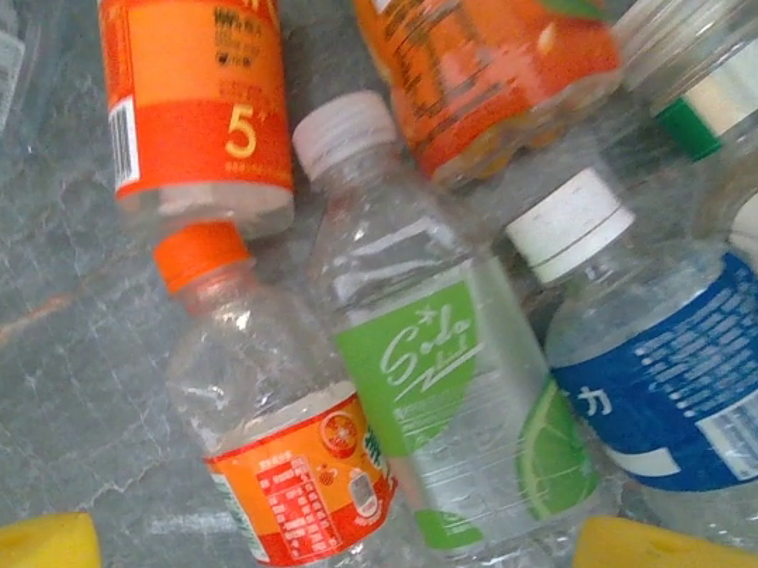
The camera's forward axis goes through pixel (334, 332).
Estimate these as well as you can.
Q1. Give three numbers, x, y, z, in centimeters: the position of the orange-juice bottle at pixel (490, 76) relative to the camera, with axes x right, y down, z forward.
A1. [4.0, -6.6, 14.1]

